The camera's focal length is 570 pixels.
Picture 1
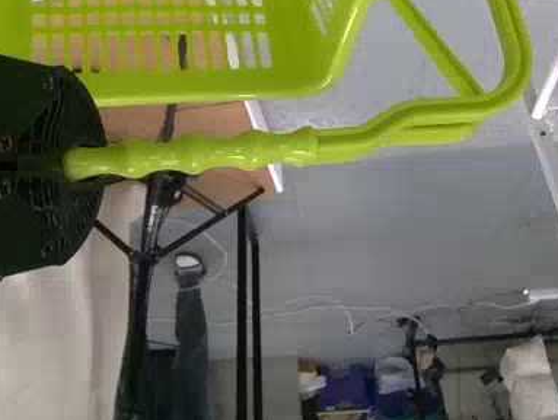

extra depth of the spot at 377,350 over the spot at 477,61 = 2.0m
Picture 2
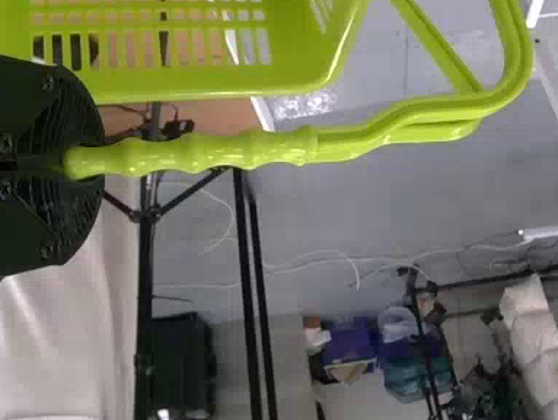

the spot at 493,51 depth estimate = 1.6m
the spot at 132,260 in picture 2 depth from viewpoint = 1.3m
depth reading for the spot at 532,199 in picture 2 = 2.4m
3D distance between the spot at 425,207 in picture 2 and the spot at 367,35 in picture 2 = 1.1m
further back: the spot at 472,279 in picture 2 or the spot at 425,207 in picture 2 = The spot at 472,279 in picture 2
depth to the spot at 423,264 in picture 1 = 2.4m
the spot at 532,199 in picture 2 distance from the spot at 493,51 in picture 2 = 1.1m
